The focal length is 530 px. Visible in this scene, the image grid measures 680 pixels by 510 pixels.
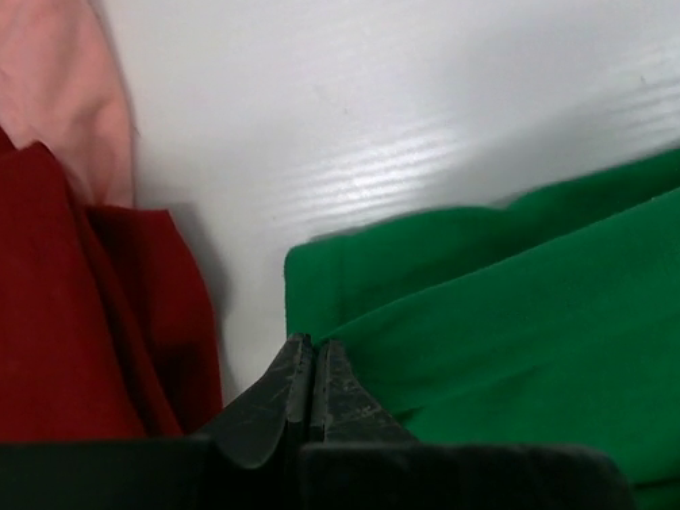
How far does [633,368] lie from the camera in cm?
16.3

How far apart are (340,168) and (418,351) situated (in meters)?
0.076

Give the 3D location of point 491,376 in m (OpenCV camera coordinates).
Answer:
(0.045, 0.036, 0.155)

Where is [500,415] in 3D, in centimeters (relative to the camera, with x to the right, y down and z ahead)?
(5.5, 5.5, 17.6)

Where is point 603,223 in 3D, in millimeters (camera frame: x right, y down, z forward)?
(73, -9, 146)

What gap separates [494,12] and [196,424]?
181 millimetres

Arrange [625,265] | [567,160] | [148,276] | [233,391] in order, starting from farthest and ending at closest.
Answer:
[233,391] > [148,276] > [567,160] > [625,265]

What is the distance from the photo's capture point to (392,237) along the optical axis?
187mm

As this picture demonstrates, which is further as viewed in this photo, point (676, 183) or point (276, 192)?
point (276, 192)

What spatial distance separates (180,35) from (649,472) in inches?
9.05

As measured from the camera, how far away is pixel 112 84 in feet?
0.671

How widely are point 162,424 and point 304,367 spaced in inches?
3.78

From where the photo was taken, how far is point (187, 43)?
7.90 inches

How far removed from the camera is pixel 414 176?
18.7 centimetres

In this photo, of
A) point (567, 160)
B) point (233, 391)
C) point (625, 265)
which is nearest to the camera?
point (625, 265)

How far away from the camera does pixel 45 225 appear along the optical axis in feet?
0.571

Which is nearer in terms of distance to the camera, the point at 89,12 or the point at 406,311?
the point at 406,311

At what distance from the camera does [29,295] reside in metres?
0.174

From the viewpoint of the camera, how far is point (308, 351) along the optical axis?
5.01 inches

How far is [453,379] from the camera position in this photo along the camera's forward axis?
6.06 inches

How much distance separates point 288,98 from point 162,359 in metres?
0.106

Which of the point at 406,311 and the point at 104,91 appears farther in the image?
the point at 104,91

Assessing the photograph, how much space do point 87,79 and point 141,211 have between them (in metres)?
0.053
